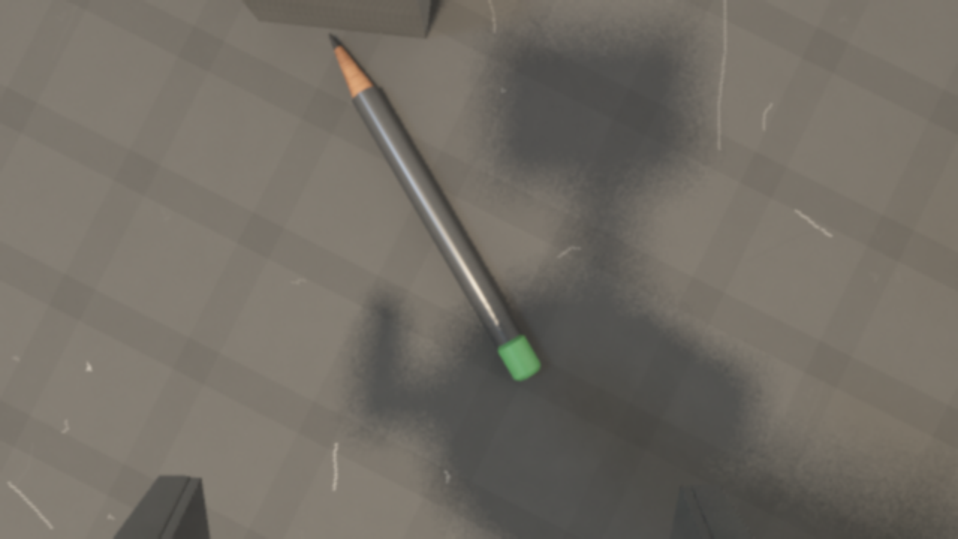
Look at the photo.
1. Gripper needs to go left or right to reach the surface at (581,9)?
right
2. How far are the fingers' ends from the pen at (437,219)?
roughly 107 millimetres
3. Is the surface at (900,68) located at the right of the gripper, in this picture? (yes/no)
yes
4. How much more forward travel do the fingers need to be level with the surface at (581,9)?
roughly 139 millimetres
